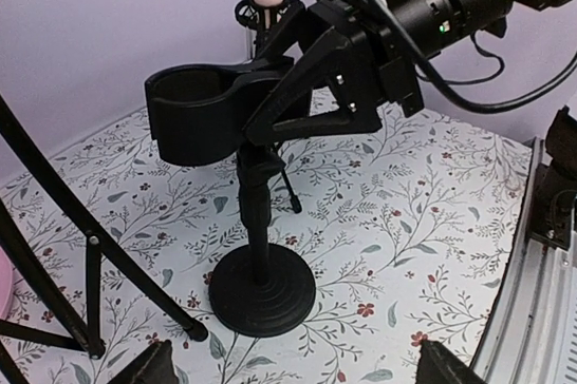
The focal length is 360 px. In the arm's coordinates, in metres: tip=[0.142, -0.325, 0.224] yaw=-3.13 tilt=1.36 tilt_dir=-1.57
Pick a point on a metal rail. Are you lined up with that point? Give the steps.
Metal rail: at (552, 282)
Spot straight below the gripper: below the picture
Offset right in the picture ≈ 0.318 m
Offset up in the picture ≈ 0.159 m
Picture right, in the arm's axes = (cos(yaw), sin(yaw)) = (cos(-3.13), sin(-3.13)) = (-1.000, -0.012)
Picture up, in the arm's axes = (-sin(yaw), cos(yaw)) = (0.012, -1.000)
Move = offset right × picture right + offset up × picture up = 0.318 × (-1.000, -0.012) + 0.159 × (0.012, -1.000) = (-0.316, -0.163) m
New position = tip + move = (0.142, -0.325) + (-0.316, -0.163) = (-0.174, -0.488) m
Length of the move = √((-0.316)² + (-0.163)²) = 0.356 m
Lined up (within 0.02 m)? 0.356 ≥ 0.02, so no
